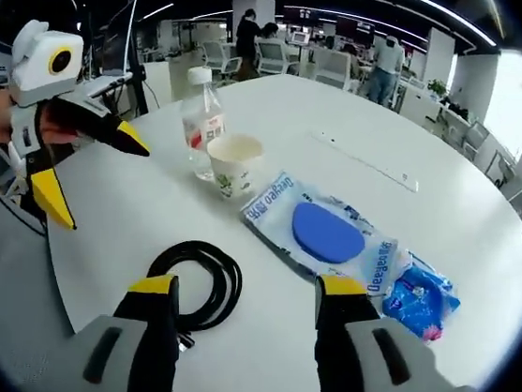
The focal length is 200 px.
Measure the width of the cup at x=235, y=153 from the image. Reply in plain English.
=> The span of the cup at x=235, y=153 from edge to edge is 5.5 cm.
length the cup at x=235, y=153 please
Reply in plain English.
=> The longest side of the cup at x=235, y=153 is approximately 8.8 cm.
From this vantage point, how far off is the cup at x=235, y=153? Reply in plain English.
=> In camera coordinates, the cup at x=235, y=153 has a depth of 25.9 cm.
